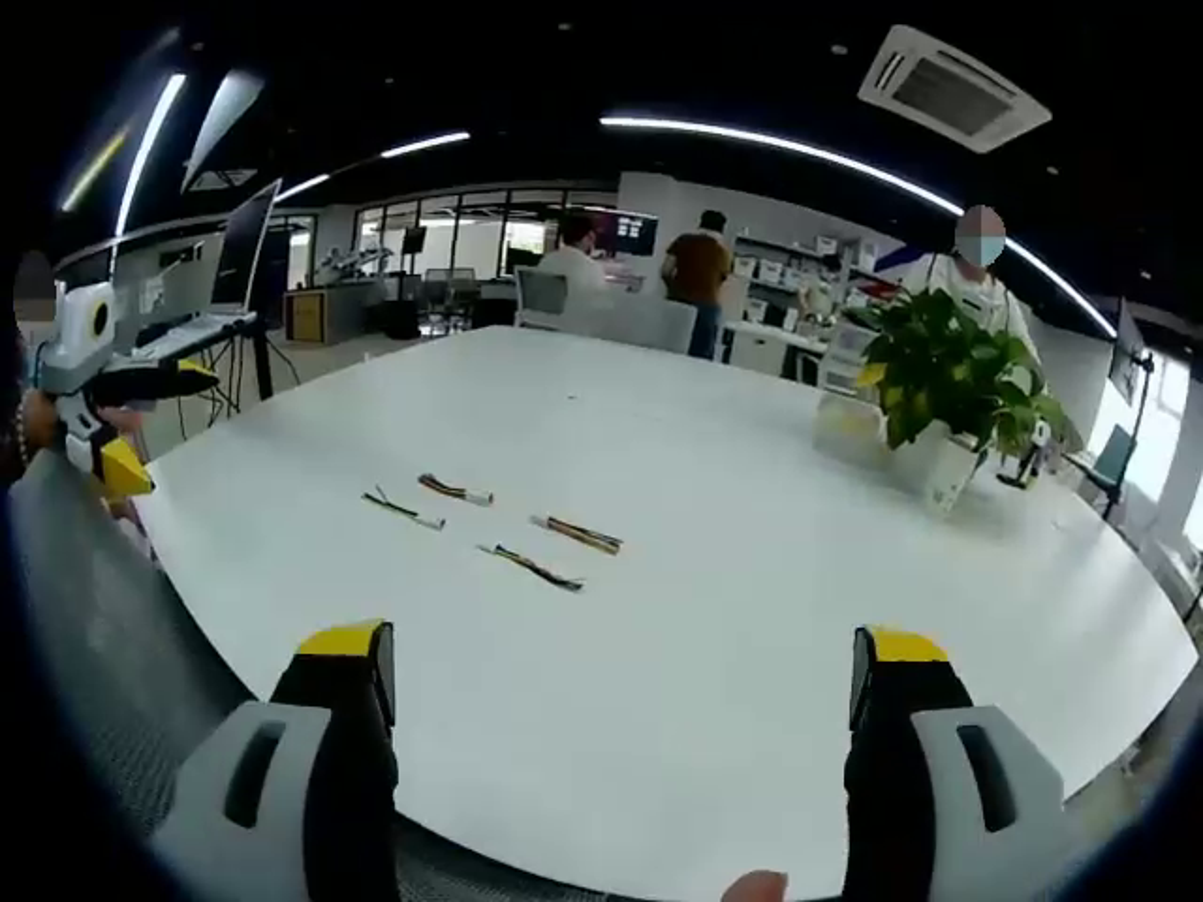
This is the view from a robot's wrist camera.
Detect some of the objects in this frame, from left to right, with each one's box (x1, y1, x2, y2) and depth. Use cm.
- black computer monitor: [400, 226, 427, 256]; 378.4 cm
- office chair: [423, 269, 477, 334]; 471.5 cm
- office chair: [515, 267, 568, 331]; 227.5 cm
- short wire bundle: [532, 515, 622, 554]; 32.6 cm
- office chair: [558, 289, 697, 353]; 121.7 cm
- black computer monitor: [579, 209, 658, 256]; 292.7 cm

